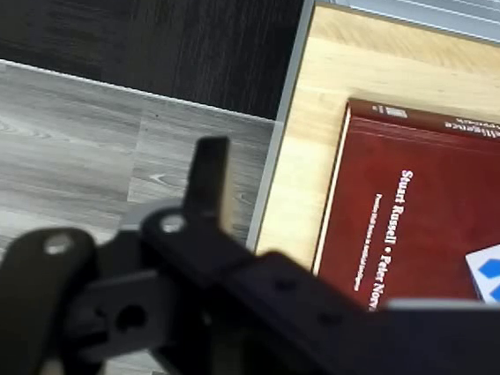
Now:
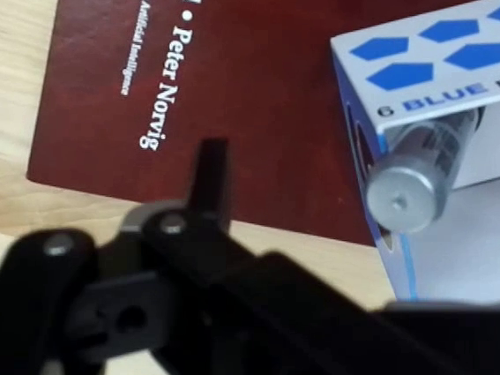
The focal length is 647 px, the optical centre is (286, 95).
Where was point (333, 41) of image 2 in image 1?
[467, 257]
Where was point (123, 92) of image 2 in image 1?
[355, 289]
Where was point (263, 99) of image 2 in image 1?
[430, 288]
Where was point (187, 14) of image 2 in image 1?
[387, 249]
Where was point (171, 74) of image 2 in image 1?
[380, 278]
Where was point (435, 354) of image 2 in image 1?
on the gripper
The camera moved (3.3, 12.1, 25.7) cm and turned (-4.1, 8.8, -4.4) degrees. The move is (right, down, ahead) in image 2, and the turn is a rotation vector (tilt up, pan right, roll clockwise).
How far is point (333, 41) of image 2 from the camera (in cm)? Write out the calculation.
Match in image 1: (467, 257)
Lens distortion: small
With the camera's turn undone = (467, 257) rotated by (4.1, -8.8, 4.4) degrees = (351, 214)
Shift in y = 214 - 41 = 173 px
Pixels from centre = 214 - 95 = 119 px
Depth = (focal length * move down - pixels from centre * move ahead) / shift = (647 * 12.1 - 119 * 25.7) / 173 = (7828.7 - 3058.3) / 173 = 4770.4 / 173 = 27.6 cm
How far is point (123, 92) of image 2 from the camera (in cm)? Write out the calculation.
Match in image 1: (355, 289)
Lens distortion: small
With the camera's turn undone = (355, 289) rotated by (4.1, -8.8, 4.4) degrees = (242, 240)
Shift in y = 240 - 92 = 148 px
Pixels from centre = 240 - 95 = 145 px
Depth = (focal length * move down - pixels from centre * move ahead) / shift = (647 * 12.1 - 145 * 25.7) / 148 = (7828.7 - 3726.5) / 148 = 4102.2 / 148 = 27.7 cm
